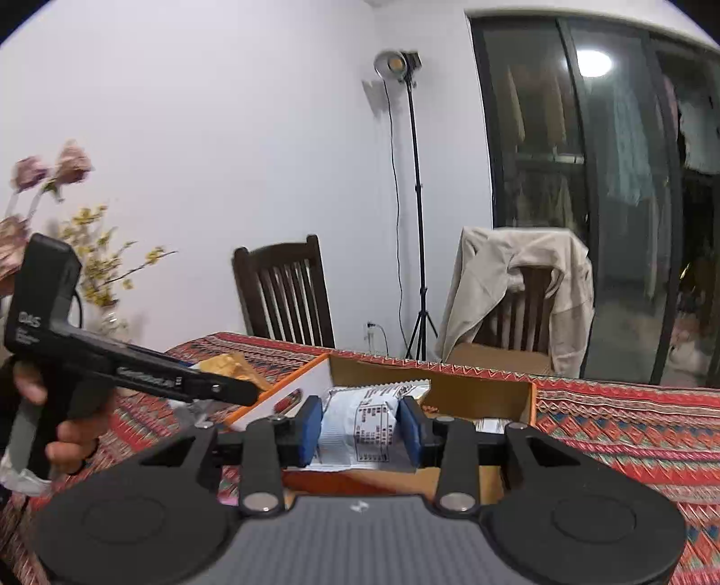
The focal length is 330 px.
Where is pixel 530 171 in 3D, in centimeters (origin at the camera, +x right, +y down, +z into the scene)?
(97.4, -88.9, 161.4)

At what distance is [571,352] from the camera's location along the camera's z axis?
100.8 cm

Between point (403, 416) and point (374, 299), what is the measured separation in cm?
156.6

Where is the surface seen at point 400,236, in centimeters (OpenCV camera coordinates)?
(20.7, -47.3, 174.4)

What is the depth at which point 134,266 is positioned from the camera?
26.15 inches

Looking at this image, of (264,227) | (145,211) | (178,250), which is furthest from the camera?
(264,227)

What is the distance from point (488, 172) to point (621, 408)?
60.57 inches

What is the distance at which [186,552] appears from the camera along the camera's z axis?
3.8 centimetres

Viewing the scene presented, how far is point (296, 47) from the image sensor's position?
100.3 cm

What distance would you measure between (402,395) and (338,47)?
5.843 feet

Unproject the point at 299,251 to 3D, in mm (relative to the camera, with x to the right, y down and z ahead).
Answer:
(-223, -265, 1170)

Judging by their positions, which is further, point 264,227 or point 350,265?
point 350,265

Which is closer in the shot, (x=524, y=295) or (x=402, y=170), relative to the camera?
(x=524, y=295)

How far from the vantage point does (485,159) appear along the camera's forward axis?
155.4cm

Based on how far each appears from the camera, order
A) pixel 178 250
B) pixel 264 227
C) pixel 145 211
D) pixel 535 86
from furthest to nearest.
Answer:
pixel 535 86 → pixel 264 227 → pixel 178 250 → pixel 145 211

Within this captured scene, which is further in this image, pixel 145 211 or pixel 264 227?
pixel 264 227

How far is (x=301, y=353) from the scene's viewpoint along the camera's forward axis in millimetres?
717

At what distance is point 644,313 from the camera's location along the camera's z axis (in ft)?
5.11

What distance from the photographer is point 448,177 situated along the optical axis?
161.8 centimetres

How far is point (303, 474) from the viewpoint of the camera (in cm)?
30.7

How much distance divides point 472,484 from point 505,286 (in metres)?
1.16

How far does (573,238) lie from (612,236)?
1.15 metres

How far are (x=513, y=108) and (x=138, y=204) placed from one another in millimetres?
1923
